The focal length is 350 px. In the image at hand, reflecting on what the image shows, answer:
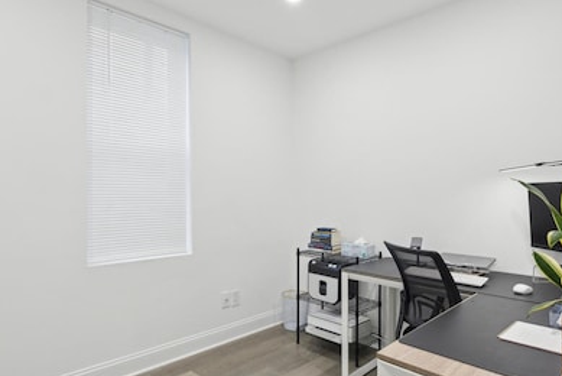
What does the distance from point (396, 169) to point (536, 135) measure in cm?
106

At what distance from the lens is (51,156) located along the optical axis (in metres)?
2.43

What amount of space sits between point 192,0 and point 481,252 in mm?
2966

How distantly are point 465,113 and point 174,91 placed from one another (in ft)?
7.84

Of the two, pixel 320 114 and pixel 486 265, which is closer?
pixel 486 265

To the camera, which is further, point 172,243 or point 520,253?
point 172,243

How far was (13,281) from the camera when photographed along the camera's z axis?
2256mm

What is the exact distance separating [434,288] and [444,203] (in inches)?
41.6

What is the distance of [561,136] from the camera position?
223 cm

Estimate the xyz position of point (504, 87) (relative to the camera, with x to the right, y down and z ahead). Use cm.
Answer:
(163, -72, 249)

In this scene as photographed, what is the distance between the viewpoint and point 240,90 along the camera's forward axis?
3530 mm

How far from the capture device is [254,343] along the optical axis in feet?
10.6

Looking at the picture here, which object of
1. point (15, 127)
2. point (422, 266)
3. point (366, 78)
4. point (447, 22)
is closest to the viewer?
point (422, 266)

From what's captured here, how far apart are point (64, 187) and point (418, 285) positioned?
239 cm

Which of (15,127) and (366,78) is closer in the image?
(15,127)

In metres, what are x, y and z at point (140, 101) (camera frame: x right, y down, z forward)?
(-1.10, -0.68, 2.90)

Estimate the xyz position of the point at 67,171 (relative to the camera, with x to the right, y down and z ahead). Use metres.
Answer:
(-1.44, -0.11, 2.49)

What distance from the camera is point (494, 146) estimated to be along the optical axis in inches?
98.8

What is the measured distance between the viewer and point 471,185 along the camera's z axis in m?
2.61

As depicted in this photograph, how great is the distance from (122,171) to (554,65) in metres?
3.15

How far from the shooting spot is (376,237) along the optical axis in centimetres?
323

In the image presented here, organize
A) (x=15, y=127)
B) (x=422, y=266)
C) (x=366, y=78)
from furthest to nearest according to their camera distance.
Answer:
(x=366, y=78), (x=15, y=127), (x=422, y=266)

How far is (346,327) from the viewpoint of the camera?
8.13ft
